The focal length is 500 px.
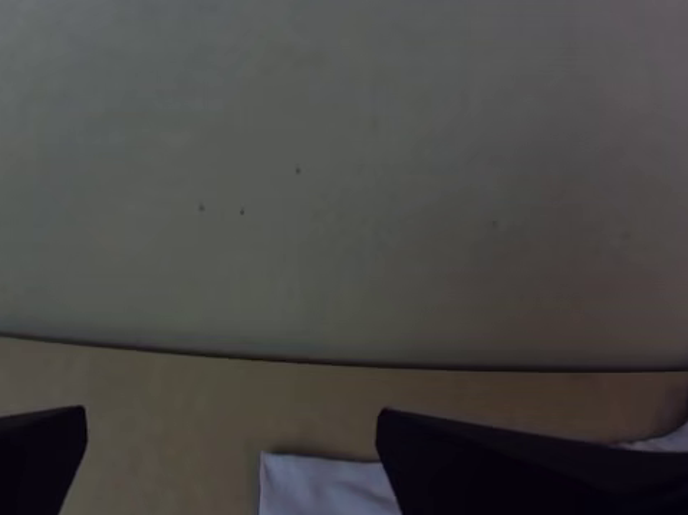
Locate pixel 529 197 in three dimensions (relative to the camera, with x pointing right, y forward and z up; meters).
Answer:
(0.148, 0.372, 0.048)

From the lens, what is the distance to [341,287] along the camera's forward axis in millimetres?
406

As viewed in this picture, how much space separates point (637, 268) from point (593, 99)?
0.599 feet

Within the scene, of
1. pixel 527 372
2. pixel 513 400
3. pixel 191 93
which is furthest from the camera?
pixel 527 372

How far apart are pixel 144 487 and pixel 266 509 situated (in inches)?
3.53

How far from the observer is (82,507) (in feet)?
0.918

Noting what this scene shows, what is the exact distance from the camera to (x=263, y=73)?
29.6 centimetres

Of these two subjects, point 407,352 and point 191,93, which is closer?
point 191,93

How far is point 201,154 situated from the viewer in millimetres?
323

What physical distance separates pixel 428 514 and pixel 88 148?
31.9 cm

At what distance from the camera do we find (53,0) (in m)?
0.241

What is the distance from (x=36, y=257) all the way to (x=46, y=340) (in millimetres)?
103

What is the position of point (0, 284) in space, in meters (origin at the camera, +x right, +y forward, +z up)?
(-0.298, 0.361, -0.021)

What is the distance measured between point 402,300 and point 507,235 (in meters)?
0.104

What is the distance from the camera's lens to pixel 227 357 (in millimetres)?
442

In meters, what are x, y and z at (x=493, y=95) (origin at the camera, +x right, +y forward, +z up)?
(0.107, 0.321, 0.111)

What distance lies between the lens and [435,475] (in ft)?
0.271

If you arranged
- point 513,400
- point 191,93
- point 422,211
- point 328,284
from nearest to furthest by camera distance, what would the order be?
1. point 191,93
2. point 422,211
3. point 328,284
4. point 513,400

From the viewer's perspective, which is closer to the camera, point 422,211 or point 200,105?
point 200,105

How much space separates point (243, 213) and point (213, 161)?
47 millimetres

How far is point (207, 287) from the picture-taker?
1.286 feet

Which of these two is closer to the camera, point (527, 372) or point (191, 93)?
point (191, 93)

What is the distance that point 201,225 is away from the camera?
1.172 feet
